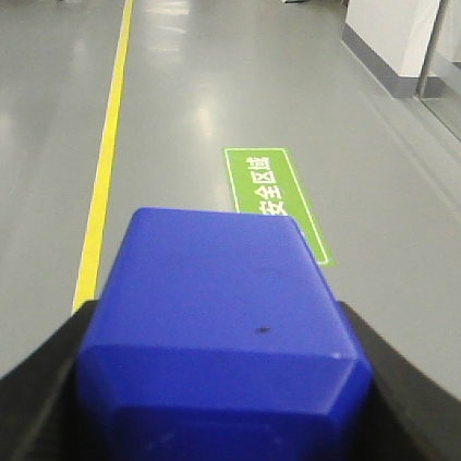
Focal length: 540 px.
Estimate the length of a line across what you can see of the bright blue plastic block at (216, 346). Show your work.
Real size ≈ 4.6 cm
Edge pixels: (81, 346), (360, 346)
Apparent size = 360 − 81 = 279 px
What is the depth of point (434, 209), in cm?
197.8
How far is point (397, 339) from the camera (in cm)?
145.2
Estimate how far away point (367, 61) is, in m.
3.15
